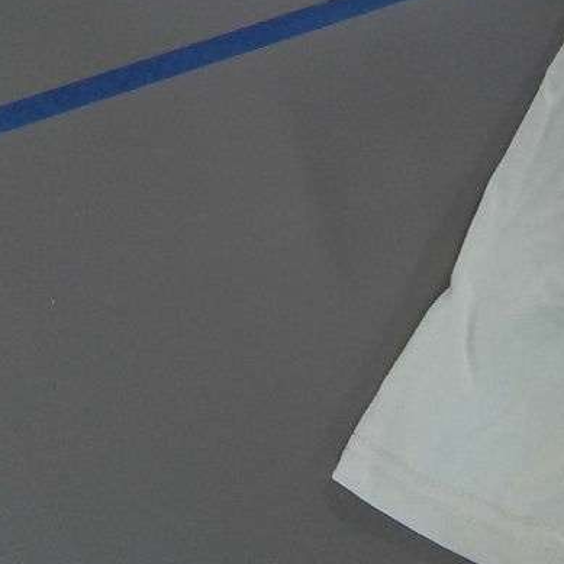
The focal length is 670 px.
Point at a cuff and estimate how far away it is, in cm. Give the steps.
Pixel: (473, 505)
Opposite edges: (442, 544), (466, 494)
Span in the image = √((466 - 442)² + (544 - 494)²) = 55 px
Real span ≈ 1.8 cm
Depth = focal length × real span / span in the image = 670 × 1.8 / 55 = 21.9 cm
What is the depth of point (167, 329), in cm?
21.4
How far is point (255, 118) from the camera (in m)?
0.221
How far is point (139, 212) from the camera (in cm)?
21.4
